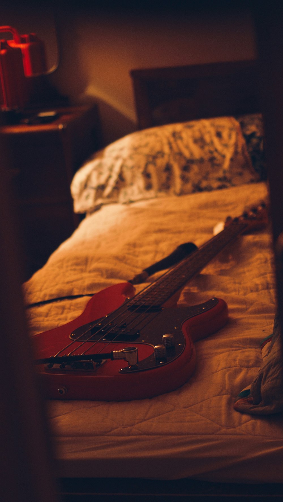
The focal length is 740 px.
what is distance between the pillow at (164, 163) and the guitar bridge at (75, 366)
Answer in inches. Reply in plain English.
Straight-line distance, the pillow at (164, 163) to the guitar bridge at (75, 366): 64.6 inches.
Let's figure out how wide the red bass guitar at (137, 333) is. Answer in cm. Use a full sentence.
Side to side, the width of the red bass guitar at (137, 333) is about 28.8 centimetres.
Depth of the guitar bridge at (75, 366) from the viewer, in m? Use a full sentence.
The guitar bridge at (75, 366) has a depth from the camera of 1.653 metres.
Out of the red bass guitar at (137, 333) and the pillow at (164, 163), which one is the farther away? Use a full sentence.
Between the red bass guitar at (137, 333) and the pillow at (164, 163), the object deeper in the scene is the pillow.
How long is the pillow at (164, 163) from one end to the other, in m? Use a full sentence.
The physical length of the pillow at (164, 163) comes to roughly 0.762 metres.
